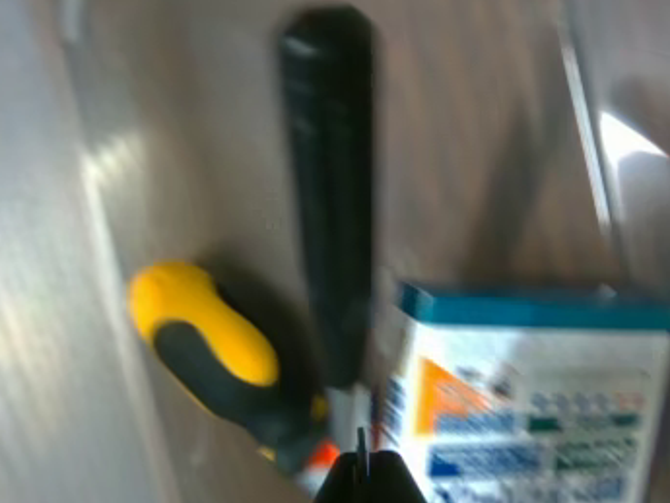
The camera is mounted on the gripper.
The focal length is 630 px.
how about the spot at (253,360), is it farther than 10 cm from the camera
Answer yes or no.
Yes
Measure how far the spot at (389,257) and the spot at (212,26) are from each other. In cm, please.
9.3
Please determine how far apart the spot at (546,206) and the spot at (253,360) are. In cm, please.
10.5
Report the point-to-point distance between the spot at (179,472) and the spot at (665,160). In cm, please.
19.2
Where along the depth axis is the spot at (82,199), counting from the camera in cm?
21.0
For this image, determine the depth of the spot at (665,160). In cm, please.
20.0
